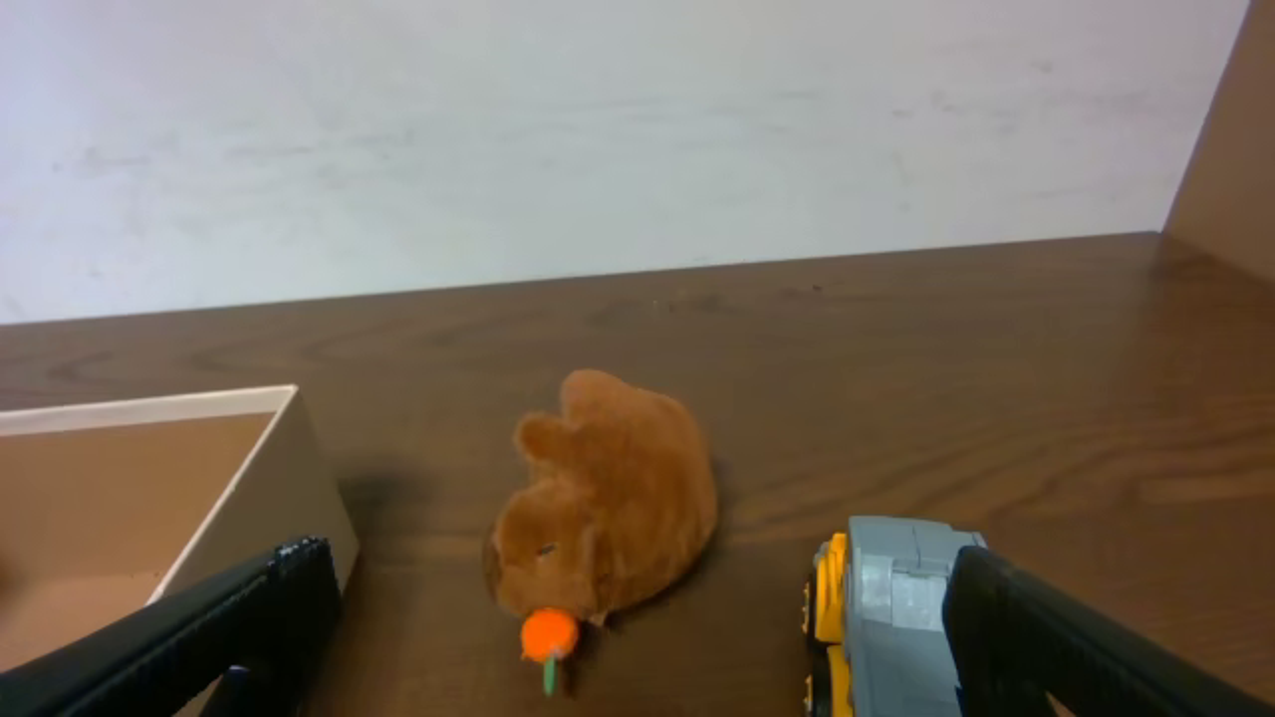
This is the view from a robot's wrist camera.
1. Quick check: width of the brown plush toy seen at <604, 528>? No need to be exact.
Around 3 in.
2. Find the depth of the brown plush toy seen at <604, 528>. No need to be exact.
Around 10 in.
